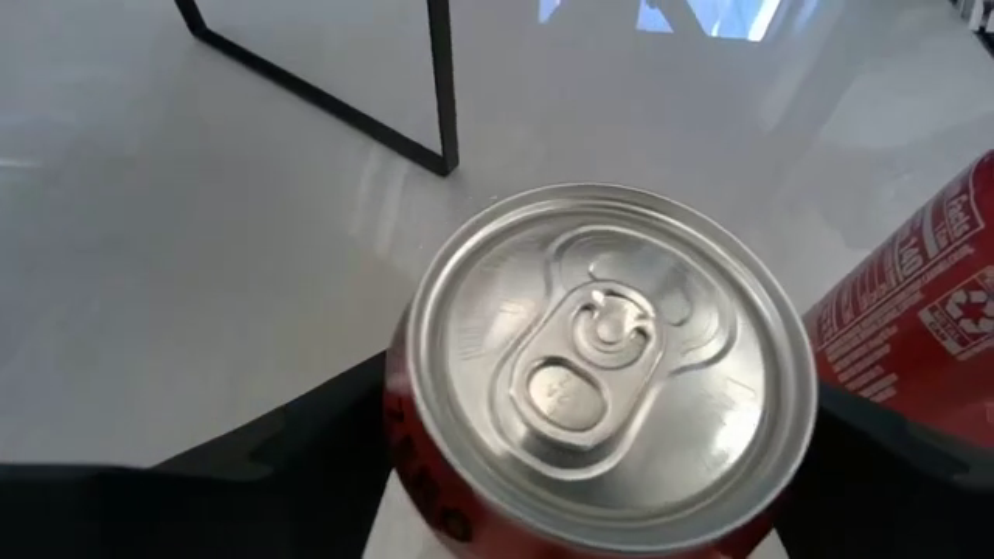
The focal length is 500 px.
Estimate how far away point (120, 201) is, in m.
0.236
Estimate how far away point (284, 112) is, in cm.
27.5
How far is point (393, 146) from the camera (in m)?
0.260
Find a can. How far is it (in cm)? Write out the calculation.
Pixel: (601, 382)
Edge pixels: (389, 371), (814, 371)
Span in the image = 814 - 389 = 425 px
Real span ≈ 6.1 cm
Distance = focal length * real span / span in the image = 500 * 6.1 / 425 = 7.2 cm
